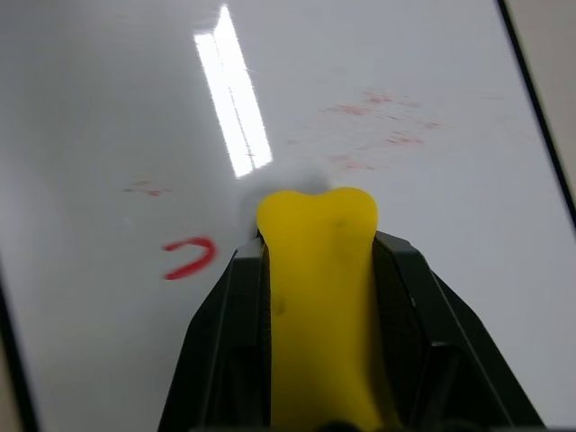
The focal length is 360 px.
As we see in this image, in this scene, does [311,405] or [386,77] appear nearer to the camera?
[311,405]

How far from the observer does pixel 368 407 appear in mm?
78

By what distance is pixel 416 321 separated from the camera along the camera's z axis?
64 mm

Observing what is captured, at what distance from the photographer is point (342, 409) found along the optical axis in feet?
0.25

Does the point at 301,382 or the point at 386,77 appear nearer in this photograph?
the point at 301,382

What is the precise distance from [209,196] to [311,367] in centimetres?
5.4

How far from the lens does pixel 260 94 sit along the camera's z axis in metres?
0.11

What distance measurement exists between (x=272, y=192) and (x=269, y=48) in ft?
0.15

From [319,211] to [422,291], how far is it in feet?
0.11

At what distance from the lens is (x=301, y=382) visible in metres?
0.08

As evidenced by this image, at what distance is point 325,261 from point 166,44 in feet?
0.25

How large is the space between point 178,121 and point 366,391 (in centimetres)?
8.5

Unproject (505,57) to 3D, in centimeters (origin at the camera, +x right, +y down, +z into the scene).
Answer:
(8.5, -6.1, 13.4)

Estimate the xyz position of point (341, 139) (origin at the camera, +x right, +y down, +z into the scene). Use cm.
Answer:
(1.9, -2.5, 11.5)

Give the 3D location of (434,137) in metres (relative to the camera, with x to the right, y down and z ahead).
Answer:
(0.053, -0.028, 0.124)

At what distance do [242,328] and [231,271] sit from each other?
17 millimetres

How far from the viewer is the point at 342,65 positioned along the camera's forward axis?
0.12 metres

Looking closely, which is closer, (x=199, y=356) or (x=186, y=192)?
(x=199, y=356)

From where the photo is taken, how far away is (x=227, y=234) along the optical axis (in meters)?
0.10

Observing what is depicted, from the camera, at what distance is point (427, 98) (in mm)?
125

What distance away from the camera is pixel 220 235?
0.10 m
